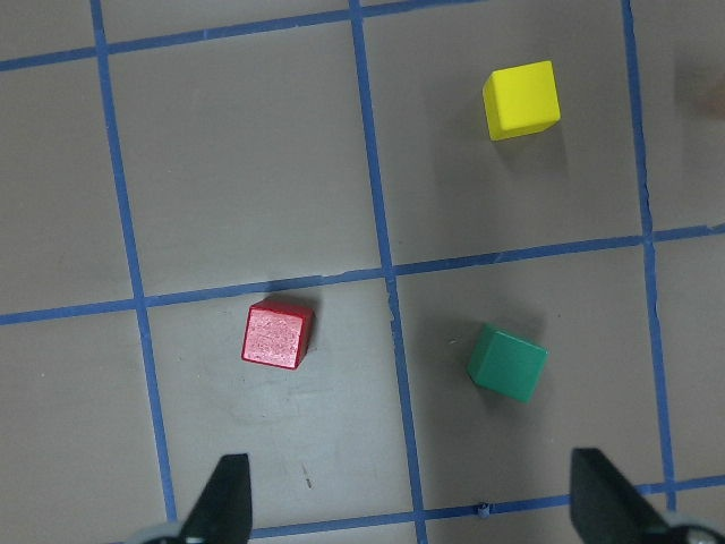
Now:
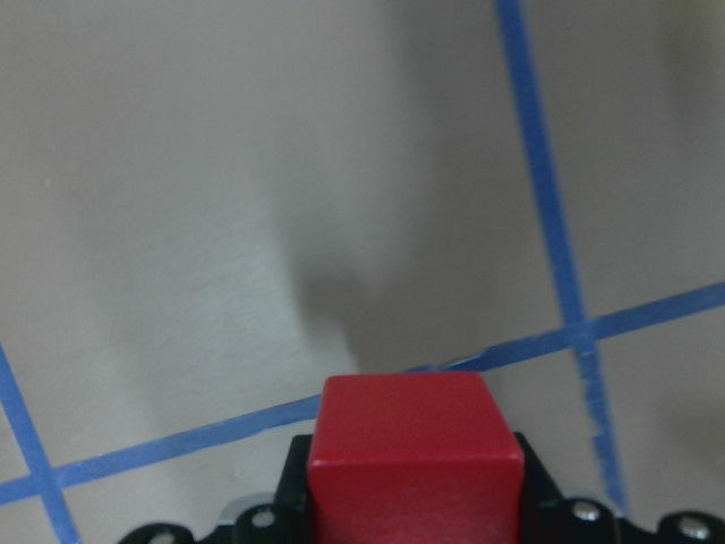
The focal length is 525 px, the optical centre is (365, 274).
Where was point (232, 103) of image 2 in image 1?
[252, 150]
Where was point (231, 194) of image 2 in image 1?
[245, 187]
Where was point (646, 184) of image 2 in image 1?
[422, 210]
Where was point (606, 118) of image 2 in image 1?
[408, 179]
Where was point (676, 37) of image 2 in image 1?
[440, 150]
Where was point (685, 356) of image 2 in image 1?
[435, 289]
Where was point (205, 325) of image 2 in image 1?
[224, 243]
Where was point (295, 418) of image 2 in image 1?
[256, 291]
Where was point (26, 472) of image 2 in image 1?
[132, 295]
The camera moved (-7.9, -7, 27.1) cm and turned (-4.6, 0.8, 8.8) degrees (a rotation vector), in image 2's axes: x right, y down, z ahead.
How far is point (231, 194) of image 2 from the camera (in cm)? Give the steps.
Match in image 1: (245, 187)
Lens distortion: small
Corrected for the turn = (245, 187) rotated by (4.6, -0.8, -8.8) degrees = (220, 163)
Disparity in y = 163 - 194 = -31 px
Pixels from centre = 163 - 274 = -111 px
Depth = (focal length * move down - pixels from centre * move ahead) / disparity = (525 * (-7) - (-111) * 27.1) / (-31) = (-3675 - (-3008.1)) / (-31) = -666.9 / (-31) = 21.5 cm
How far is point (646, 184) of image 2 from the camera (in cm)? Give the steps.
Match in image 1: (422, 210)
Lens distortion: small
Corrected for the turn = (422, 210) rotated by (4.6, -0.8, -8.8) degrees = (402, 159)
Disparity in x = 402 - 646 = -244 px
Pixels from centre = 402 - 365 = 37 px
Depth = (focal length * move right - pixels from centre * move ahead) / disparity = (525 * (-7.9) - 37 * 27.1) / (-244) = (-4147.5 - 1002.7) / (-244) = -5150.2 / (-244) = 21.1 cm
